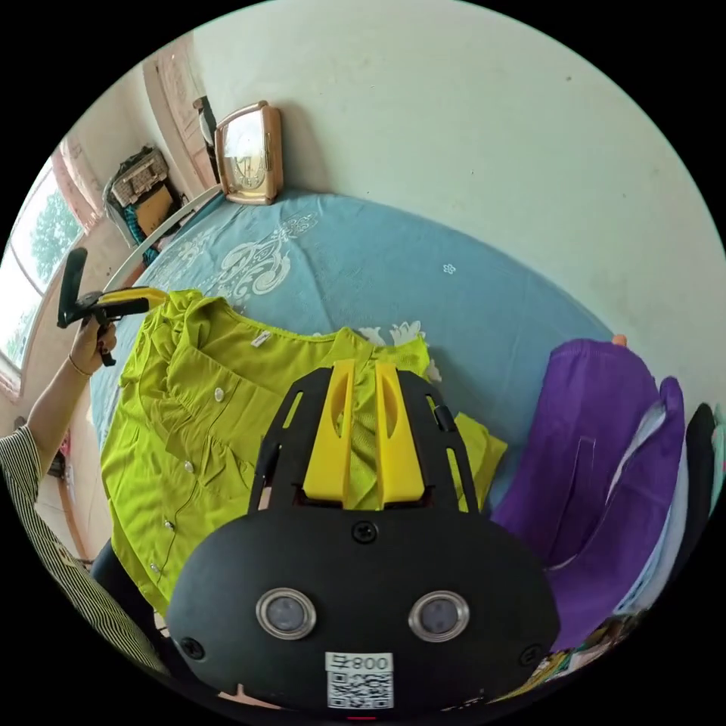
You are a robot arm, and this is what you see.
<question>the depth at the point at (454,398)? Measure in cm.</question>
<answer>Around 29.0 centimetres.</answer>
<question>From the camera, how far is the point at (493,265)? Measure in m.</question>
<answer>That's 0.377 metres.</answer>
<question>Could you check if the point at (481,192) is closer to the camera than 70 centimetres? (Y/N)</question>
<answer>Y</answer>
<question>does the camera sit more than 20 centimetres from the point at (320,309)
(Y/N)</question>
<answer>Y</answer>
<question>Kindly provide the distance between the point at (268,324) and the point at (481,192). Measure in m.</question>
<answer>They're about 0.542 metres apart.</answer>
